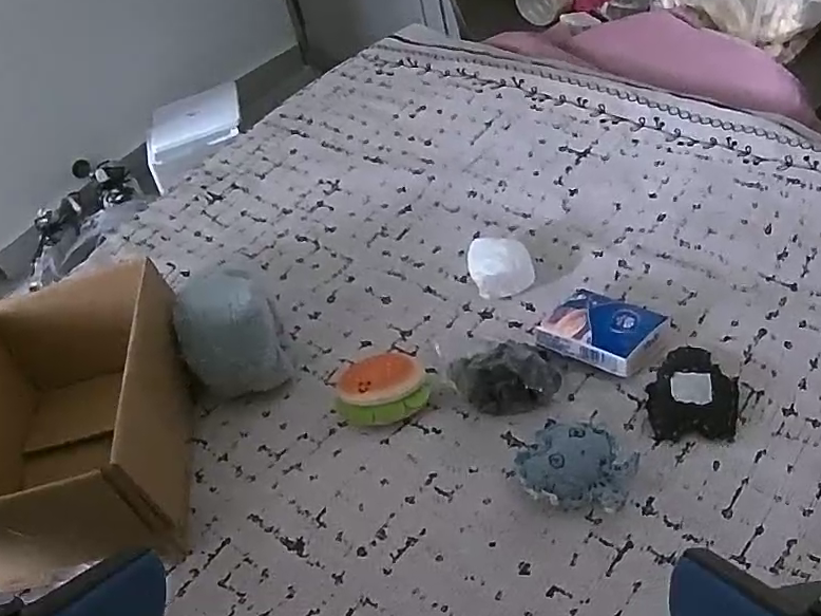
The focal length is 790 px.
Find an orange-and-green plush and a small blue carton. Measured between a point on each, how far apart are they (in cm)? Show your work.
Orange-and-green plush: pixel (383, 390), depth ≈ 47.3 cm
Small blue carton: pixel (605, 327), depth ≈ 47.2 cm
Offset in the image plane ≈ 14.0 cm
Depth offset = 47.3 - 47.2 = 0.1 cm
Straight-line distance = √(offset in the image plane² + depth offset²) = √(14.0² + 0.1²) = 14.0 cm
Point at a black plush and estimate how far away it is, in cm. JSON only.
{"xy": [694, 397], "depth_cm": 43.3}
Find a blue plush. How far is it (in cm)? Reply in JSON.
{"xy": [573, 466], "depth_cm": 41.8}
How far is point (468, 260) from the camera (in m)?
0.590
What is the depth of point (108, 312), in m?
0.553
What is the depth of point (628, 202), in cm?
59.5
